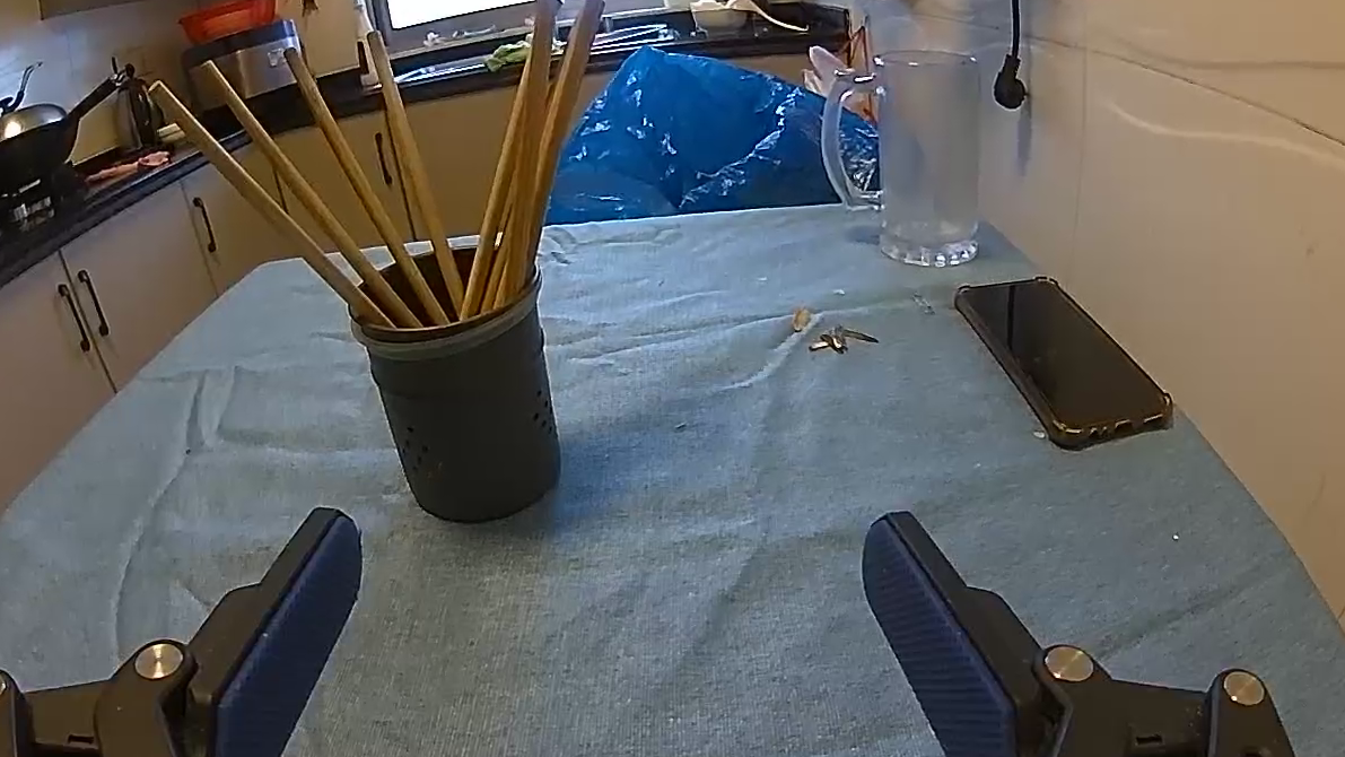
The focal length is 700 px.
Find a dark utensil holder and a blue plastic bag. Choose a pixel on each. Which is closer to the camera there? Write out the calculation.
Dark utensil holder: at (463, 391), depth ≈ 26.5 cm
Blue plastic bag: at (682, 136), depth ≈ 86.2 cm
Depths: 26.5 < 86.2
Closer to the camera: dark utensil holder
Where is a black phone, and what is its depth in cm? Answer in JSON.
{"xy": [1077, 381], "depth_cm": 30.7}
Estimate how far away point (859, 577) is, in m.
0.24
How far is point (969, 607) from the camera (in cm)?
8.1
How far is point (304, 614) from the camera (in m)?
0.09
